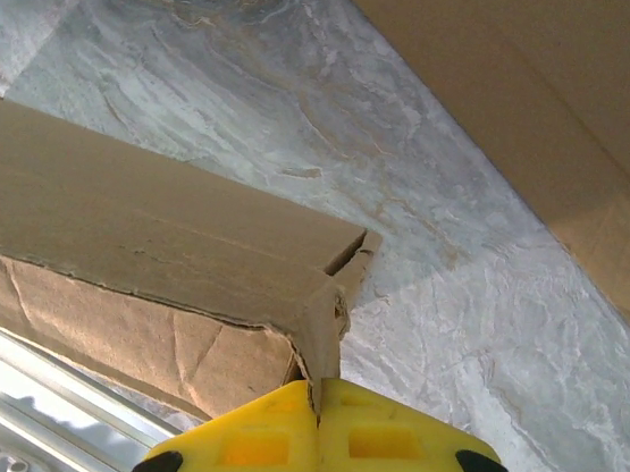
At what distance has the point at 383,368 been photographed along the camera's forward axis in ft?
0.905

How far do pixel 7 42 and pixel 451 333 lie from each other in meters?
0.360

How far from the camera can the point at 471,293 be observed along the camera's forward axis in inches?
10.34

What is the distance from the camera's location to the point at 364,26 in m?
0.263

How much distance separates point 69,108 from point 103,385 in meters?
0.196

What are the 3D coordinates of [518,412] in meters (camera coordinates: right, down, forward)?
(0.121, 0.105, 0.262)

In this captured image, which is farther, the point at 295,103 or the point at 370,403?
the point at 295,103

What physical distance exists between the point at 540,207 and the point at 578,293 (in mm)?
54

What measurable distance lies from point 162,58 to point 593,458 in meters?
0.361

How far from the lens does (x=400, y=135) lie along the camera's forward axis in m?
0.264

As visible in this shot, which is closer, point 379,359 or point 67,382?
point 379,359

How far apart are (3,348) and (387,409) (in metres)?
0.356

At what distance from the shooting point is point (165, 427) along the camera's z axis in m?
0.308

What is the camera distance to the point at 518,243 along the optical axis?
0.256 meters

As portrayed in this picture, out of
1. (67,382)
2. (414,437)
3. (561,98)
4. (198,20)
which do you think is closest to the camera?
(414,437)

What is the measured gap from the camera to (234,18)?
27.7 centimetres

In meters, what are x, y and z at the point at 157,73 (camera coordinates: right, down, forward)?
(-0.104, -0.107, 0.290)

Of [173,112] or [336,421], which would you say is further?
[173,112]

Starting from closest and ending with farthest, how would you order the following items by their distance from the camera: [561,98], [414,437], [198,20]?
1. [414,437]
2. [561,98]
3. [198,20]

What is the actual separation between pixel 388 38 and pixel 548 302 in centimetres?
18.0

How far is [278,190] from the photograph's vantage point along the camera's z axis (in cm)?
28.0

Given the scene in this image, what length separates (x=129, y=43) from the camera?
29.2 centimetres

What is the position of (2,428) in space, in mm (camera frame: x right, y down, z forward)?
(-235, 145, 330)
